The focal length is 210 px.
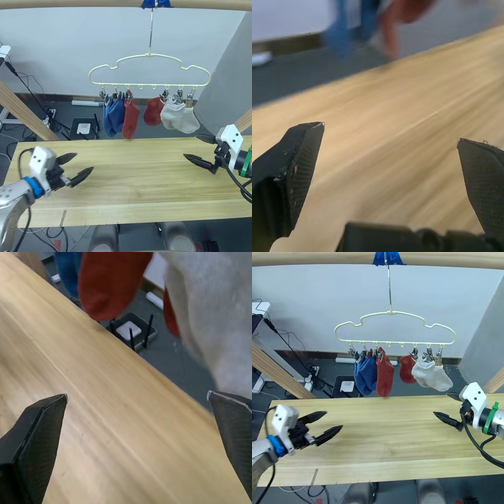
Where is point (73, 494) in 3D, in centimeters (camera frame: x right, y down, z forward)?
(-5.5, 12.3, 21.3)

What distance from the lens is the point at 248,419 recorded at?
0.07 m

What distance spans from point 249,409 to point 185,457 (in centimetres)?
17.8

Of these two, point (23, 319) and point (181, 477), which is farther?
point (23, 319)

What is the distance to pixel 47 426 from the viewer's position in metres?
0.08

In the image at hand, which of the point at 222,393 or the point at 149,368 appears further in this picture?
the point at 149,368

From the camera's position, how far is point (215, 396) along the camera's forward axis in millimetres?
101

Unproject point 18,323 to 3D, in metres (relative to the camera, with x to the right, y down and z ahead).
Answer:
(-0.186, -0.093, 0.345)

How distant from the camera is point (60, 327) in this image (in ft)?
1.10

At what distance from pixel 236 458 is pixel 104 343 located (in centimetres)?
26.6

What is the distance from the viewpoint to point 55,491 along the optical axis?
214 millimetres

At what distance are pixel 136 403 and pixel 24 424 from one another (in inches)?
8.08

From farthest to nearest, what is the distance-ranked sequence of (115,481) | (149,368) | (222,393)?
1. (149,368)
2. (115,481)
3. (222,393)

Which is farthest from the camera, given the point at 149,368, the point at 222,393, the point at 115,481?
the point at 149,368

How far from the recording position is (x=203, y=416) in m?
0.26

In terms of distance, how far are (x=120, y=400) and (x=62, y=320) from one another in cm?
17.8

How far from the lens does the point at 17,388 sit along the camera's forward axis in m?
0.28

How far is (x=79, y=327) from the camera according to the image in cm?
33.6

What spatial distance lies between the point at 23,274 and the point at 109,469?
0.43m

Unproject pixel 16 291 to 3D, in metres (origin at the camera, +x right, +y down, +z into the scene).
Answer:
(-0.218, -0.173, 0.397)

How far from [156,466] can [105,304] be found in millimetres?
236

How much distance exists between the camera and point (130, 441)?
24.2 centimetres
